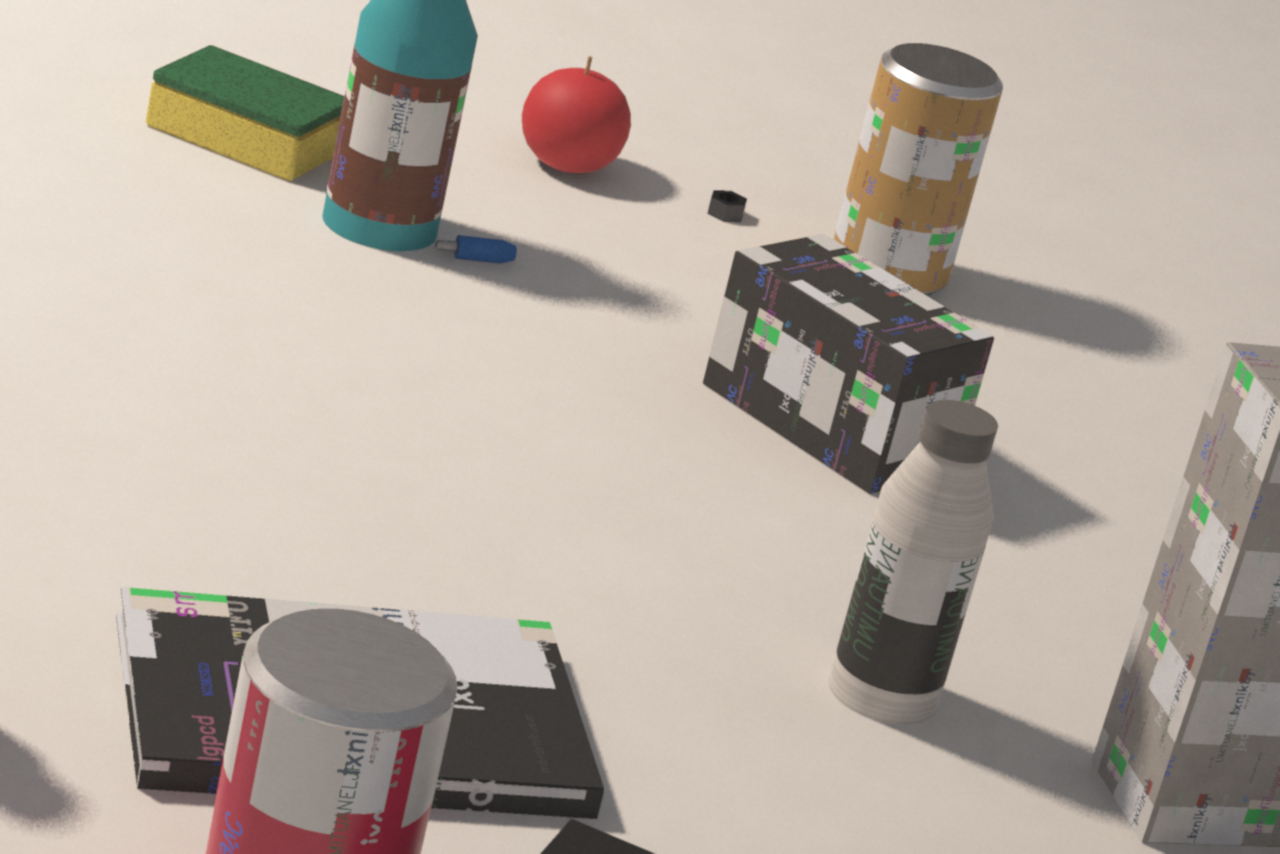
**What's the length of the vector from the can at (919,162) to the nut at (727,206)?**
0.12 m

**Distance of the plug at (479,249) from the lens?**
1.75 m

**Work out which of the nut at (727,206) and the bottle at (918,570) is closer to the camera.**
the bottle

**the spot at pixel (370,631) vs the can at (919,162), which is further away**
the can at (919,162)

